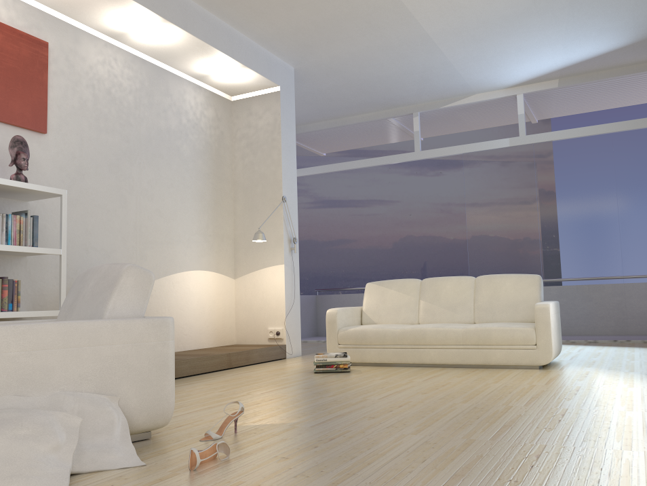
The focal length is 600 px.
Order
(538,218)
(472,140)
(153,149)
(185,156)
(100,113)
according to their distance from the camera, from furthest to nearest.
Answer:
(472,140) → (538,218) → (185,156) → (153,149) → (100,113)

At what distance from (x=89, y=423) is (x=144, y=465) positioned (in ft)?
1.01

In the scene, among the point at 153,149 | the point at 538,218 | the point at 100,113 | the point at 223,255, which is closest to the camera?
the point at 100,113

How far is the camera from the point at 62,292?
4595 mm

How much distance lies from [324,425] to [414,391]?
1.21 m

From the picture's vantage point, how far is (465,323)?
235 inches

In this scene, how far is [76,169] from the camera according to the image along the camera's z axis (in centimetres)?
536

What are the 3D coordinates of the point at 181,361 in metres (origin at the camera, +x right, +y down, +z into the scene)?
(-1.26, 1.05, 5.34)

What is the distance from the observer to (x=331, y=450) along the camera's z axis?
255 centimetres

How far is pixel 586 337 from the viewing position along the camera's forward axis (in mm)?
7843

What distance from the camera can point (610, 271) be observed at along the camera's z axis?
7.77 m

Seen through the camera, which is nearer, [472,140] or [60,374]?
[60,374]

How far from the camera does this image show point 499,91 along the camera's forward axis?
8583 mm

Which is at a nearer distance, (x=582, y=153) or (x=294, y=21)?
(x=294, y=21)

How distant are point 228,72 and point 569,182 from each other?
4.70 meters

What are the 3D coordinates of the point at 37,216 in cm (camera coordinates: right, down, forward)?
(-213, -19, 451)

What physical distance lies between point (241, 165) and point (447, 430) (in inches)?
204

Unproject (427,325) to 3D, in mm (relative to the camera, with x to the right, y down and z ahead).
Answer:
(988, 782, 5694)

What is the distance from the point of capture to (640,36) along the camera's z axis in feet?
22.7

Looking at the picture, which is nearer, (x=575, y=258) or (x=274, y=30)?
(x=274, y=30)

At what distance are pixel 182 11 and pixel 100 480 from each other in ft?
15.3

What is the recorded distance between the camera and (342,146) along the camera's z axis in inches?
437

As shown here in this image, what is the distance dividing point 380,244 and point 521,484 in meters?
12.1
